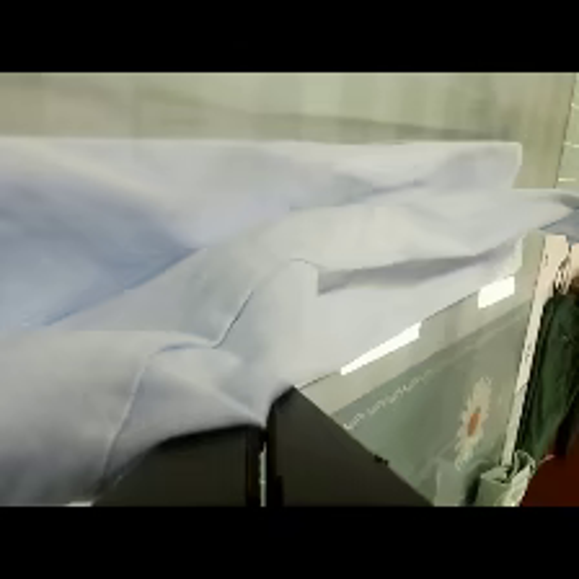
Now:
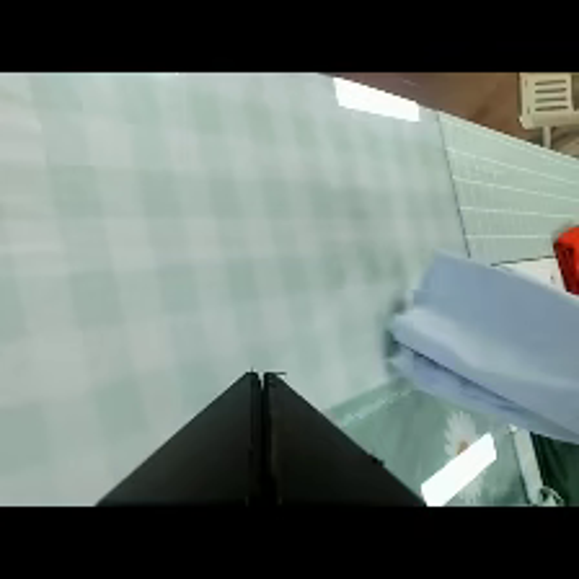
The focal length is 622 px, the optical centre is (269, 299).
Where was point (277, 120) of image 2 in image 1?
out of view
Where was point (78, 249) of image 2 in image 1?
[156, 156]
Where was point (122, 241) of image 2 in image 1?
[219, 148]
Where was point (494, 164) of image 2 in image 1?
out of view
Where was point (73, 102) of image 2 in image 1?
out of view
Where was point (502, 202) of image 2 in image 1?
out of view
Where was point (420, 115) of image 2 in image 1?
out of view
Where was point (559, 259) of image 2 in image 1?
out of view
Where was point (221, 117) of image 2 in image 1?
out of view
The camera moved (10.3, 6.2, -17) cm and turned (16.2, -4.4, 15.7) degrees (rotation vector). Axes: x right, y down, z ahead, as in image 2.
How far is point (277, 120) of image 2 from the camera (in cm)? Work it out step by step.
Same point in image 1: out of view, so can't triangulate
Depth by eye ≈ 65.0 cm
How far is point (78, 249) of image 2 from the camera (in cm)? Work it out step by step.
Same point in image 1: (156, 156)
Lens distortion: small
Corrected for the turn = (156, 156) rotated by (-16.2, 4.4, -15.7) degrees = (196, 361)
Parallax in x = 196 − 78 = 118 px
Pixels from centre = 196 − 269 = -73 px
Depth = (focal length × move right − pixels from centre × move ahead) / parallax = (622 × 10.3 − (-73) × (-17)) / 118 = (6406.6 − 1241) / 118 = 5165.6 / 118 = 43.8 cm
